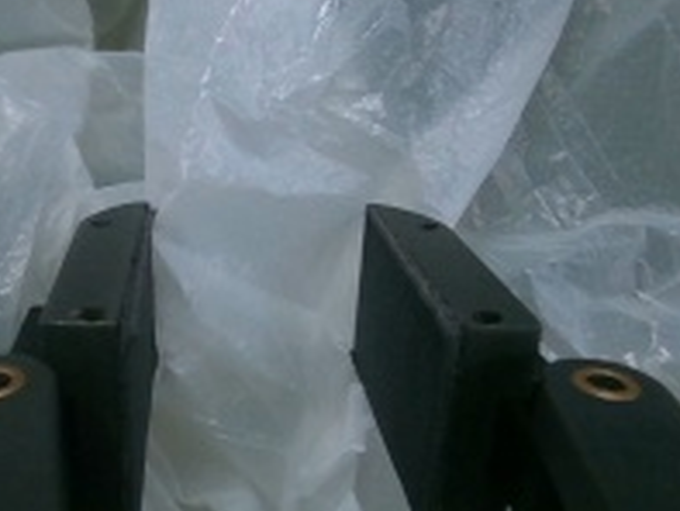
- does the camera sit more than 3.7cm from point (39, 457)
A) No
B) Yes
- B
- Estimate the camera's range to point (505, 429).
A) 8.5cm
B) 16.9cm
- A
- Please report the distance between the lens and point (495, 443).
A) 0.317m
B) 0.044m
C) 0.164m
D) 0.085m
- D
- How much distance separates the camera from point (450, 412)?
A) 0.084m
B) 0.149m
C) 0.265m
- A
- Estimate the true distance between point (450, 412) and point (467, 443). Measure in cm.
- 0.4cm
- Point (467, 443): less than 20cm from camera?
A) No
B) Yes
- B
